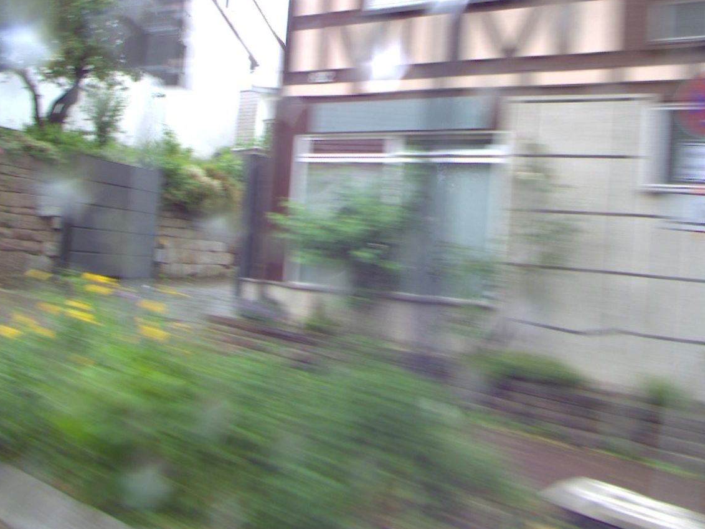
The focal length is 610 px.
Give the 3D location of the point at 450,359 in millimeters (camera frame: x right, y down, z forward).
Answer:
(1001, 928, 6291)

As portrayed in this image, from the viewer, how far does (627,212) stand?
5.86 meters

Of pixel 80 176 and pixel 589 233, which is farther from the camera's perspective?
pixel 80 176

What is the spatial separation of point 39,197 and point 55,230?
72 cm

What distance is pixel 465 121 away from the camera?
6564 mm

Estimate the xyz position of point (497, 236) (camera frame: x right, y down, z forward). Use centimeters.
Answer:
(144, -27, 608)

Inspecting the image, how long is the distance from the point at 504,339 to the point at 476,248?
1.07 m

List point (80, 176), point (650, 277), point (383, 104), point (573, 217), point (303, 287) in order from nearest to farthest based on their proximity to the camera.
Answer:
point (650, 277) < point (573, 217) < point (383, 104) < point (303, 287) < point (80, 176)

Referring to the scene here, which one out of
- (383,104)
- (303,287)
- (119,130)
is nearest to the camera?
(383,104)

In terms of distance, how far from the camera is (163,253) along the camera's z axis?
44.3 feet

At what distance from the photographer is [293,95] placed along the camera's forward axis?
300 inches

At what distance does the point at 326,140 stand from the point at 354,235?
5.09ft

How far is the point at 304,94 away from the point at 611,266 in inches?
160

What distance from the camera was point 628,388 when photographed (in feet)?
19.1

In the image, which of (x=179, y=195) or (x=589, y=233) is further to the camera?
(x=179, y=195)

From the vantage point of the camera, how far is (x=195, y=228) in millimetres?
14337

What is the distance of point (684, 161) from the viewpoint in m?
5.78

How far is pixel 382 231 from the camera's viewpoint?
22.0 feet

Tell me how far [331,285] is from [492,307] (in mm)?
2028

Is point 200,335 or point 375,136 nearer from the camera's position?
point 375,136

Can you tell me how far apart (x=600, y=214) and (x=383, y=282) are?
240cm

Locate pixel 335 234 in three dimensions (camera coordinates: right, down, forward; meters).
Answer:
(-0.18, -0.31, 6.60)

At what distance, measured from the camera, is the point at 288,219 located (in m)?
7.33
